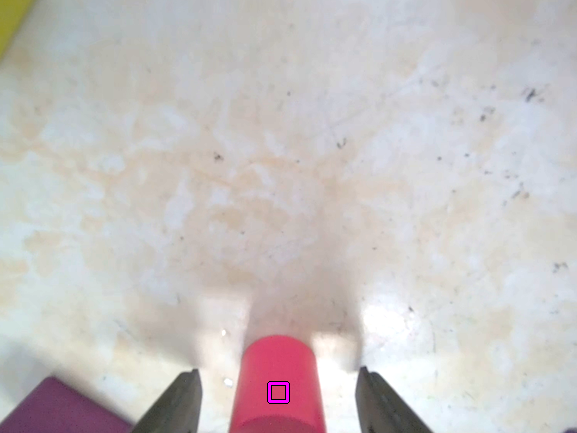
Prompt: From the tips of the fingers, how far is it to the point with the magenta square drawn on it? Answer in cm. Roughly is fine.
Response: 3 cm

